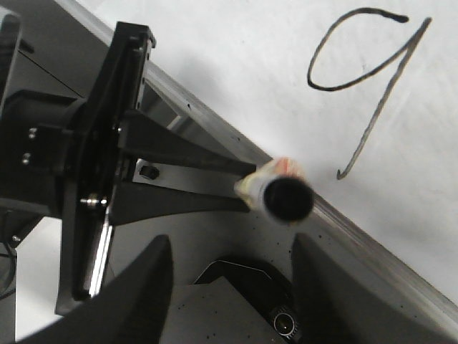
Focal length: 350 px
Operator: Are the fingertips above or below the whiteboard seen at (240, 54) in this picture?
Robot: Below.
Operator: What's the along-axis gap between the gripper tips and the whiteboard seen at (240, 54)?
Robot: 166 mm.
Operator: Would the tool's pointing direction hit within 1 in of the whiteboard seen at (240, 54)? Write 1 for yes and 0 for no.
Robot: 0
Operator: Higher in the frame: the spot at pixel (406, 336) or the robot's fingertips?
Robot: The robot's fingertips.
